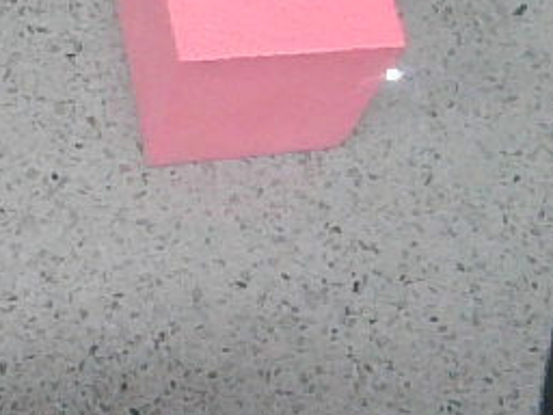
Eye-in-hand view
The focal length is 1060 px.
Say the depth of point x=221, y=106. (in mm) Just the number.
277
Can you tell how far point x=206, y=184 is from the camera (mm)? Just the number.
303
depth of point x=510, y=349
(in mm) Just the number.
305
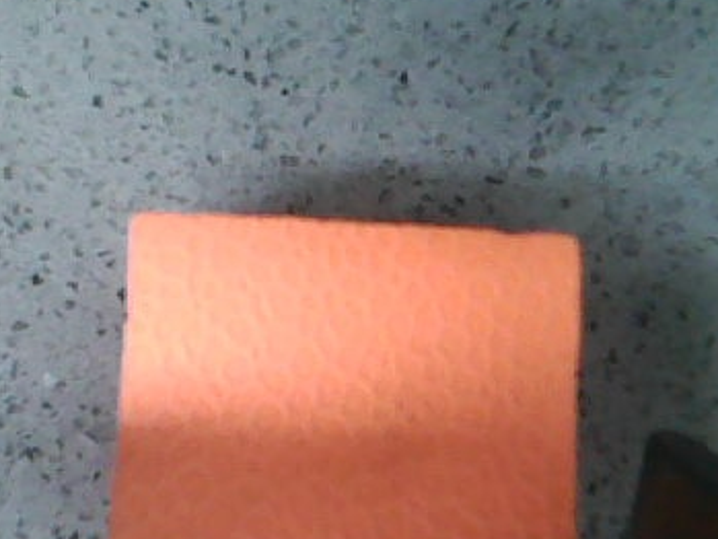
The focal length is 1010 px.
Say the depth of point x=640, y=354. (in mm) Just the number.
198
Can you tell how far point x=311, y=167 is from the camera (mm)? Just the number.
195
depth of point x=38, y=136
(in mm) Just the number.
190
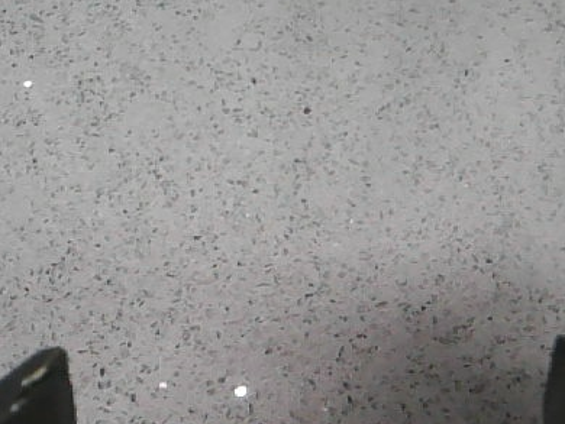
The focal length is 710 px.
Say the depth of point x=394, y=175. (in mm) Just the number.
295
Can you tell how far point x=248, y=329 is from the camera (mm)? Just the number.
271
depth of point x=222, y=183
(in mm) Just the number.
293
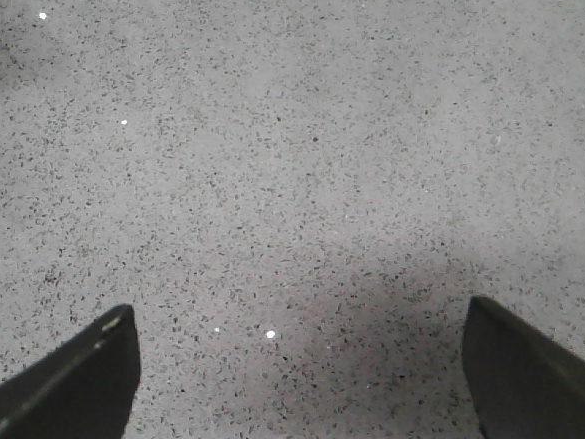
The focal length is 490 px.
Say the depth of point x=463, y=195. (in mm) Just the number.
292
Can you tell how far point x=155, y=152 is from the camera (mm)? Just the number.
299
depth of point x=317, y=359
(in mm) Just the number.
259
